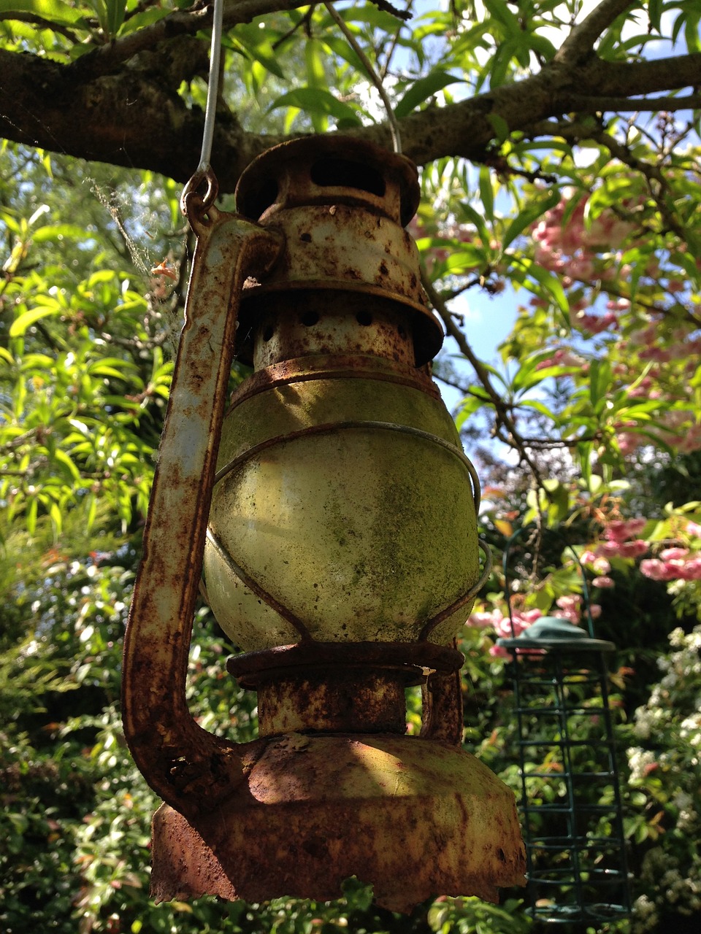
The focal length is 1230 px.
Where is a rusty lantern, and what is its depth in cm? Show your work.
Location: (314, 557)
Endpoints: (303, 142), (326, 899)
Size in pixels = √((326 − 303)² + (899 − 142)²) = 757 px
Real size ≈ 25.1 cm
Distance from the camera = focal length × real size ÷ size in pixels = 1230 × 25.1 ÷ 757 = 40.8 cm
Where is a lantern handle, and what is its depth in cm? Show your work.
Location: (182, 524)
Endpoints: (163, 794), (220, 211)
Size in pixels = √((220 − 163)² + (794 − 211)²) = 586 px
Real size ≈ 17.8 cm
Distance from the camera = focal length × real size ÷ size in pixels = 1230 × 17.8 ÷ 586 = 37.4 cm
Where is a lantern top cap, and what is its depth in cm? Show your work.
Location: (329, 179)
Endpoints: (239, 179), (417, 179)
Size in pixels = 417 − 239 = 178 px
Real size ≈ 7.0 cm
Distance from the camera = focal length × real size ÷ size in pixels = 1230 × 7.0 ÷ 178 = 48.4 cm
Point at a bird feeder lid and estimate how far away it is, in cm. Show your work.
Location: (556, 637)
Endpoints: (497, 639), (613, 643)
Size in pixels = √((613 − 497)² + (643 − 639)²) = 116 px
Real size ≈ 11.6 cm
Distance from the camera = focal length × real size ÷ size in pixels = 1230 × 11.6 ÷ 116 = 123.0 cm
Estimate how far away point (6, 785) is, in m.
1.62
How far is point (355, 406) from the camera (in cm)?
42.4
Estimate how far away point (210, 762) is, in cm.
37.2
